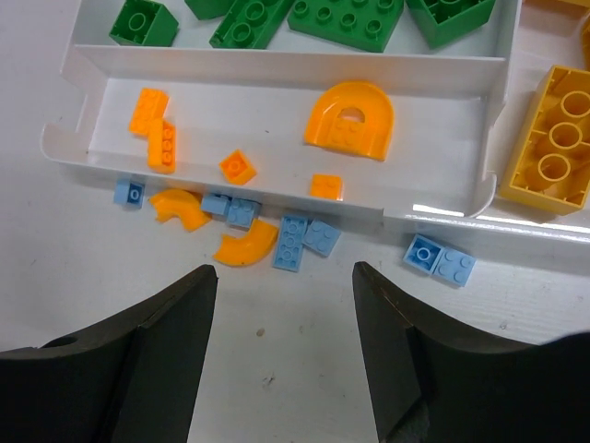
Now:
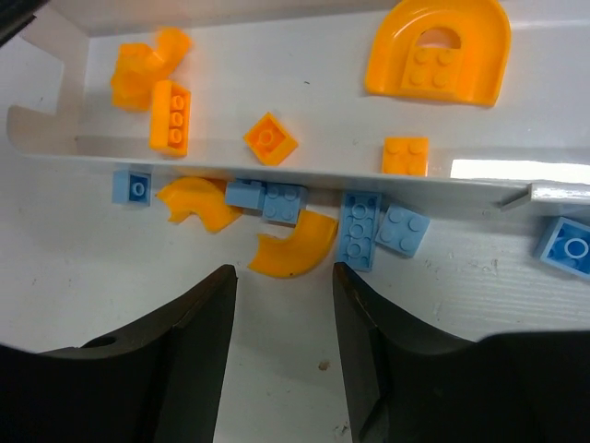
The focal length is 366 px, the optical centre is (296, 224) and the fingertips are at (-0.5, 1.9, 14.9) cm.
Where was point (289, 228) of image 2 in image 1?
[244, 231]
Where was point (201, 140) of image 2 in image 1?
[186, 163]
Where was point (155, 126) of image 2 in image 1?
[152, 149]
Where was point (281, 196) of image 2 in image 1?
[241, 207]
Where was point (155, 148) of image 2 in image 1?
[151, 165]
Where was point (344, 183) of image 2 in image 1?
[285, 202]
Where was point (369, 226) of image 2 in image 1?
[299, 233]
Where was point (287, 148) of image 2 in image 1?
[248, 174]
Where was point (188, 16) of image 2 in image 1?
[183, 73]
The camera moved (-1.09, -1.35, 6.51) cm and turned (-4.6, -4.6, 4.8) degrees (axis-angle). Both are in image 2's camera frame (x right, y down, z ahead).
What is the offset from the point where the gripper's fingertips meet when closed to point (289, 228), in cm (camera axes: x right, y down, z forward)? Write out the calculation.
Match in image 1: (244, 231)
Lens distortion: small
With the camera's turn undone = (244, 231) rotated by (4.6, 4.6, -4.8) degrees = (273, 205)
Disparity in y = 205 - 228 = -23 px
Pixels from centre = 205 - 224 = -19 px
Depth = (focal length * move down - pixels from centre * move ahead) / disparity = (366 * (-1.35) - (-19) * 6.51) / (-23) = (-494.1 - (-123.69)) / (-23) = -370.41 / (-23) = 16.1 cm
Right of the camera = (x - centre x) * depth / focal length = (289 - 296) * 16.1 / 366 = -0.3 cm
Down from the camera = (y - centre y) * depth / focal length = (228 - 224) * 16.1 / 366 = 0.2 cm
From the fingertips = (right, down, depth) - fingertips = (-0.3, 0.2, 16.1) - (-0.5, 1.9, 14.9) = (0.2, -1.7, 1.2) cm
If I closed now, would that point be between the fingertips? no
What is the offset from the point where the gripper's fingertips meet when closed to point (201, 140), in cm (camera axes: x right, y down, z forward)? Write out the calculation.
Match in image 1: (186, 163)
Lens distortion: small, but the parallax is too slight for a reliable depth
Estimated depth ~ 17.7 cm
Right of the camera = (x - centre x) * depth / focal length = (201 - 296) * 17.7 / 366 = -4.6 cm
Down from the camera = (y - centre y) * depth / focal length = (140 - 224) * 17.7 / 366 = -4.1 cm
From the fingertips = (right, down, depth) - fingertips = (-4.6, -4.1, 17.7) - (-0.5, 1.9, 14.9) = (-4.1, -6.0, 2.8) cm
If I closed now, would that point be between the fingertips? no
